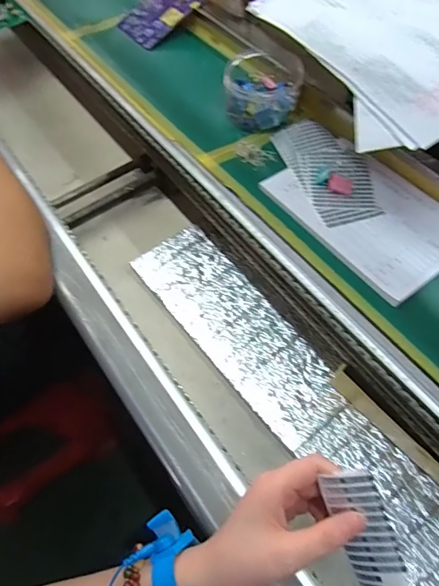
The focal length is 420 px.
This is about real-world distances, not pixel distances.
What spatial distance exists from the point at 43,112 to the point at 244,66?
421 mm

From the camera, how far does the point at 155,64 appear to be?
67.7cm

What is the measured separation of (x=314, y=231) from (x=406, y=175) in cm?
13.9

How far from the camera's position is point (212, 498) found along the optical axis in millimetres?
334

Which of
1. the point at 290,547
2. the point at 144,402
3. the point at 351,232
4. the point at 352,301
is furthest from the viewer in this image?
the point at 351,232

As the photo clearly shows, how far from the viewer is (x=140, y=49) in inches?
26.36

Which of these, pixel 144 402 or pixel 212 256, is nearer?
pixel 144 402

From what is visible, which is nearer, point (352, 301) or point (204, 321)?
point (352, 301)

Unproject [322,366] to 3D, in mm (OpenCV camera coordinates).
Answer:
(123, 88, 504)

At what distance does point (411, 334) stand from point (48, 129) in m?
0.702

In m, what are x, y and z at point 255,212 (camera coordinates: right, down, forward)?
(0.041, -0.092, 0.491)

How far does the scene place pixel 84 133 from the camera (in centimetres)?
73.3

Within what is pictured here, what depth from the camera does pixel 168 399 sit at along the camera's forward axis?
378 millimetres

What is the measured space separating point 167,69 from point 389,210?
0.427m

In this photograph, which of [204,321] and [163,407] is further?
[204,321]

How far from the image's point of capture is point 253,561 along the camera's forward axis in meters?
0.264

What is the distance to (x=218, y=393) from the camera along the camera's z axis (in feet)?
1.601

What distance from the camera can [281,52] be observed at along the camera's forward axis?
0.707 meters

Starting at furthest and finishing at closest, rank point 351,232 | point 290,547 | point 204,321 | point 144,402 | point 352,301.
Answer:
point 204,321 > point 351,232 > point 352,301 > point 144,402 > point 290,547

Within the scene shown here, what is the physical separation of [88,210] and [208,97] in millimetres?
269

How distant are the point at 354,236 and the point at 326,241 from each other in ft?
0.106

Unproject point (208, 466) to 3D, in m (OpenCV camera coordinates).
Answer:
(-0.009, 0.146, 0.348)

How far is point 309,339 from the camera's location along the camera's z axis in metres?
0.522
